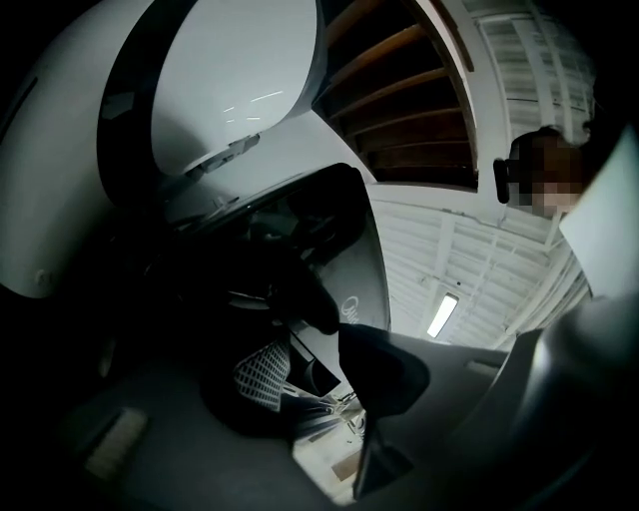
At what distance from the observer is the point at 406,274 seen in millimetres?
2604

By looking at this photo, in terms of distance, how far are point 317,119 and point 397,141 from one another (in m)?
0.828

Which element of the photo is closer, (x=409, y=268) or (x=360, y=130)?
(x=360, y=130)

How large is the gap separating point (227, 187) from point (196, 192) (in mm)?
280

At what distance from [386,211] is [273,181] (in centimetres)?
177.2

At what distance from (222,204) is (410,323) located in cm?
438.3

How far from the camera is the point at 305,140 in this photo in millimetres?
1303

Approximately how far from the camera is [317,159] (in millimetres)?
1457

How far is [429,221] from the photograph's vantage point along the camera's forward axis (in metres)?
1.677

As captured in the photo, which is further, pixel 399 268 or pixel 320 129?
pixel 399 268

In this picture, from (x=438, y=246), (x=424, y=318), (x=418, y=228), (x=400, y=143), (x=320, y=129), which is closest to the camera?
(x=400, y=143)

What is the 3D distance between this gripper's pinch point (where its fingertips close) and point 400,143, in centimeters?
166.2

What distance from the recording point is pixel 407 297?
289.6 cm

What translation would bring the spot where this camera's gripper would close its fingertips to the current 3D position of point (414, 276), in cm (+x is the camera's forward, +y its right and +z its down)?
(233.1, 178.8, 38.3)

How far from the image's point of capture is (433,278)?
72.12 inches

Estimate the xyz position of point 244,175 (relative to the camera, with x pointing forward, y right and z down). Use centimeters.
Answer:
(121.2, -66.0, -71.5)

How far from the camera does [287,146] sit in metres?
1.261

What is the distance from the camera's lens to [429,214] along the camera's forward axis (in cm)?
140.3

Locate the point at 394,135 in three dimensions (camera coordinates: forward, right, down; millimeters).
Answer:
(1097, 733, -1102)

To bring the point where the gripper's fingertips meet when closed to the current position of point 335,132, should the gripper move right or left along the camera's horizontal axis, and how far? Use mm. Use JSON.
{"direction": "right", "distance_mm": 206}

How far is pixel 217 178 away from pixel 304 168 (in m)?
0.849

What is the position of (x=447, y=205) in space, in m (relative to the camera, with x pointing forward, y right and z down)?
(1.173, 1.301, -0.476)

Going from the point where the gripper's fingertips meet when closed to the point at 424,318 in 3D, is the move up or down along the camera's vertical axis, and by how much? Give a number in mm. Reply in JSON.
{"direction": "down", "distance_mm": 1250}

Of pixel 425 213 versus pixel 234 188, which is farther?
pixel 425 213

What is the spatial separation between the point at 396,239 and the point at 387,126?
1747mm

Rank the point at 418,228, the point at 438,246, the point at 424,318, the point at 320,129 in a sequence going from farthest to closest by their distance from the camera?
the point at 424,318
the point at 418,228
the point at 438,246
the point at 320,129

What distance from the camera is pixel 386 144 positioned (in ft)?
4.026
